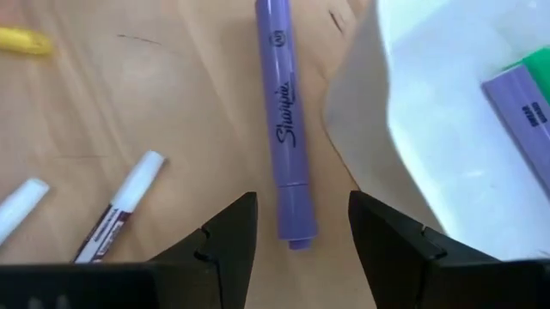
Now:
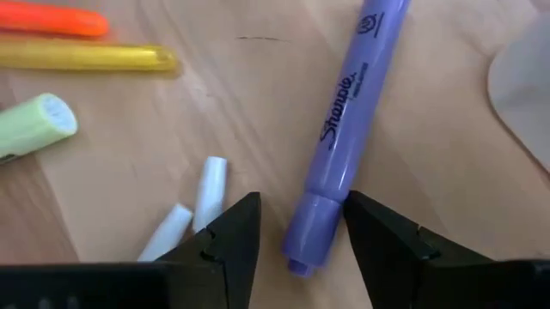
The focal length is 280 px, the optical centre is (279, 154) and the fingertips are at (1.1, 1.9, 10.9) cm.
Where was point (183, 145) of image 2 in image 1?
[50, 127]
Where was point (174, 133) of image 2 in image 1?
[44, 114]
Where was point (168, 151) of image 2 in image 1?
[36, 131]
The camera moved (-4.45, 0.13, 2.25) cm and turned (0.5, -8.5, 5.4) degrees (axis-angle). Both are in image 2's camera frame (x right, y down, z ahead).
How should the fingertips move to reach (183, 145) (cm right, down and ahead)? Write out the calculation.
Match in image 1: (50, 127)
Lens distortion: small
Without the rotation = (50, 127) rotated by (-0.5, 8.5, -5.4) degrees = (111, 150)
Disparity in x = 111 - 183 = -72 px
Pixels from centre = 111 - 279 = -168 px
Depth = (focal length · move right - pixels from centre · move ahead) / disparity = (280 · (-4.45) - (-168) · 2.25) / (-72) = (-1246 - (-378)) / (-72) = -868 / (-72) = 12.1 cm
Right of the camera = (x - centre x) · depth / focal length = (183 - 279) · 12.1 / 280 = -4.1 cm
Down from the camera = (y - centre y) · depth / focal length = (145 - 154) · 12.1 / 280 = -0.4 cm
From the fingertips = (right, down, depth) - fingertips = (-4.1, -0.4, 12.1) - (1.1, 1.9, 10.9) = (-5.2, -2.3, 1.2) cm
Between the fingers? no
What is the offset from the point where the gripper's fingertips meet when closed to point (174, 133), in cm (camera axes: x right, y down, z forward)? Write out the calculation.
Match in image 1: (44, 114)
Lens distortion: small
Without the rotation = (44, 114) rotated by (-0.5, 8.5, -5.4) degrees = (105, 139)
Disparity in x = 105 - 174 = -69 px
Pixels from centre = 105 - 279 = -174 px
Depth = (focal length · move right - pixels from centre · move ahead) / disparity = (280 · (-4.45) - (-174) · 2.25) / (-69) = (-1246 - (-391.5)) / (-69) = -854.5 / (-69) = 12.4 cm
Right of the camera = (x - centre x) · depth / focal length = (174 - 279) · 12.4 / 280 = -4.7 cm
Down from the camera = (y - centre y) · depth / focal length = (133 - 154) · 12.4 / 280 = -0.9 cm
From the fingertips = (right, down, depth) - fingertips = (-4.7, -0.9, 12.4) - (1.1, 1.9, 10.9) = (-5.8, -2.8, 1.5) cm
Between the fingers? no
